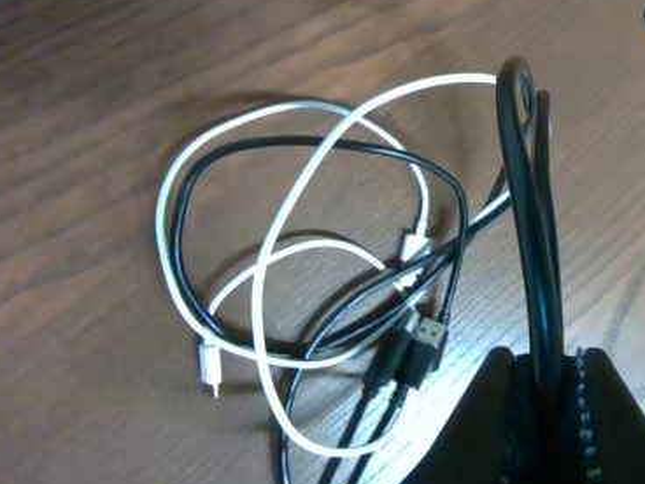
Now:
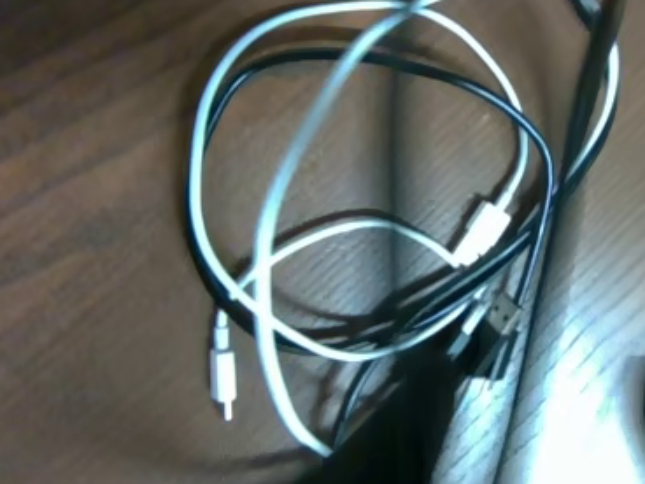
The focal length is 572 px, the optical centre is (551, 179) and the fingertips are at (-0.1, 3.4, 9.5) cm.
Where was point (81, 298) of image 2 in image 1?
[114, 295]
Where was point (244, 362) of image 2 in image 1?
[226, 356]
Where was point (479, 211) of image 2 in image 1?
[409, 235]
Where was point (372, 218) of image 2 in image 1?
[326, 237]
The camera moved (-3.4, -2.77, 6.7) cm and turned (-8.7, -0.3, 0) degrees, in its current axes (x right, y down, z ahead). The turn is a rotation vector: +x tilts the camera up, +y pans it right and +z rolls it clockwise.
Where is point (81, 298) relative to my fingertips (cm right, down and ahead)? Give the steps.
In image 1: (114, 295)
Lens distortion: small
Corrected for the turn = (114, 295) rotated by (8.7, 0.3, 0) degrees = (127, 206)
Disparity in y = 206 − 298 = -92 px
Pixels from centre = 206 − 179 = 27 px
Depth = (focal length × move down − pixels from centre × move ahead) / disparity = (572 × (-2.77) − 27 × 6.7) / (-92) = (-1584.44 − 180.9) / (-92) = -1765.34 / (-92) = 19.2 cm
Right of the camera ≈ -16.0 cm
Down from the camera ≈ 4.1 cm
Offset = (right, down, depth) − fingertips = (-16.0, 4.1, 19.2) − (-0.1, 3.4, 9.5) = (-15.9, 0.7, 9.7) cm
Would closing now pinch that exact spot? no
